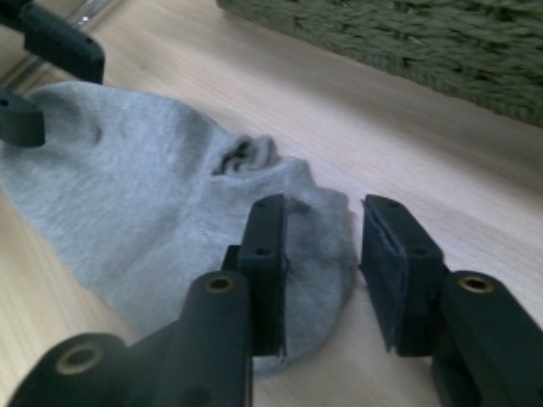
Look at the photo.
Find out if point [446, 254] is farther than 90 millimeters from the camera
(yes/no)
yes
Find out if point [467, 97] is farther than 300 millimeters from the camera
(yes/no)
no
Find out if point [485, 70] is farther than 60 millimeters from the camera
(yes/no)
yes
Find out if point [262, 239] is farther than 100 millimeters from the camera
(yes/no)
no
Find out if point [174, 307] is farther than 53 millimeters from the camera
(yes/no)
yes
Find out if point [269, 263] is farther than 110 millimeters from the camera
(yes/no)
no
